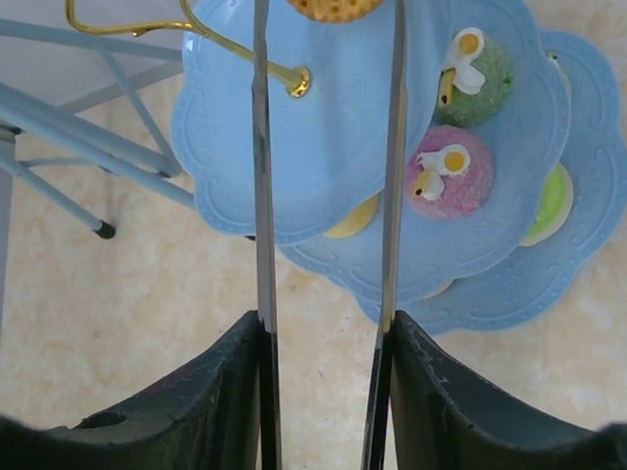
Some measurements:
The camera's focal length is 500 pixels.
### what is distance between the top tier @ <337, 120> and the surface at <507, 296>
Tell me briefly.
Around 21 cm, point to point.

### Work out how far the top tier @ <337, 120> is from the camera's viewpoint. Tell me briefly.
It's 22 cm away.

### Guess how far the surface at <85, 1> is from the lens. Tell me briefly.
I'd estimate 55 cm.

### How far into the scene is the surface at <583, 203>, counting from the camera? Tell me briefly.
33 cm from the camera.

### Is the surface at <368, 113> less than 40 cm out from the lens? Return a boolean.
True

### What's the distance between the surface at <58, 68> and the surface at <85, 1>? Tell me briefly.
Close to 17 cm.

